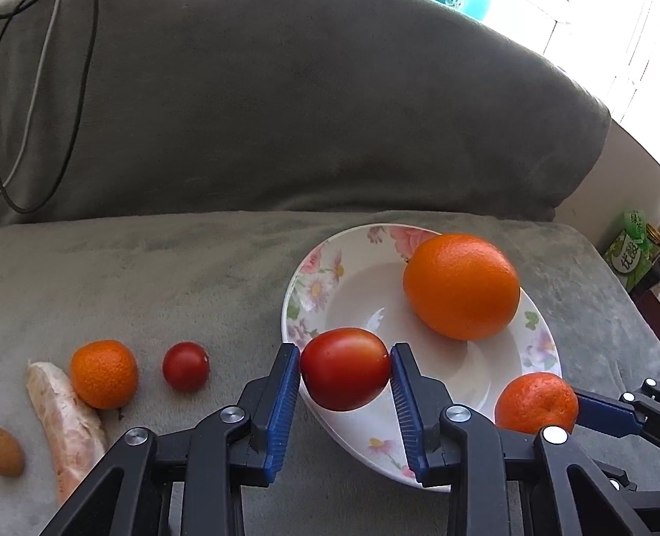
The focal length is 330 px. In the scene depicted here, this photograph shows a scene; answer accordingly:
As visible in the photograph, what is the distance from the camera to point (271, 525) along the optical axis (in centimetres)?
11.2

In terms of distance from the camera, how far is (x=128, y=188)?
229 mm

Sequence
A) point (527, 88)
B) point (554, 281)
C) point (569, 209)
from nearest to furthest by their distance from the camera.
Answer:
1. point (527, 88)
2. point (554, 281)
3. point (569, 209)

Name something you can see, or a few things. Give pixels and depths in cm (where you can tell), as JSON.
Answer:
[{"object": "floral plate", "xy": [352, 282], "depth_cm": 20.5}, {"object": "grey sofa backrest", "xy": [267, 91], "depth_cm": 20.9}, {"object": "red tomato", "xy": [347, 368], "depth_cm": 10.7}, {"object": "pale peeled fruit", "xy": [66, 434]}, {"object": "cherry tomato", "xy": [185, 366], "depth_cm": 14.3}, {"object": "small brown fruit", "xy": [1, 451]}]

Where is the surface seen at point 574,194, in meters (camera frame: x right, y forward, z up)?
(0.405, 0.424, 0.123)

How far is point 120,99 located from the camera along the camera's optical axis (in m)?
0.174

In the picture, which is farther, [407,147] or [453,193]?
[453,193]

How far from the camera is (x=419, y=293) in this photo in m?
0.184

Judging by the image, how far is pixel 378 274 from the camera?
0.217 metres

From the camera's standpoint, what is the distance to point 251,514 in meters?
0.114

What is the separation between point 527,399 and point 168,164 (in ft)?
0.911

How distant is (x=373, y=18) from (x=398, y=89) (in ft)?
0.212

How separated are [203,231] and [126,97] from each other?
0.387 feet

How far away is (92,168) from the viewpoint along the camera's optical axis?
0.666 ft

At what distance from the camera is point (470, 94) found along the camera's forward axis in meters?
0.247

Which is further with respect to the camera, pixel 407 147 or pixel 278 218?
pixel 407 147

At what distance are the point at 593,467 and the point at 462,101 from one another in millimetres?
290

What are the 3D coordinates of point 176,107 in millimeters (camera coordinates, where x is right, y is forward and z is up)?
(-111, 196, 114)
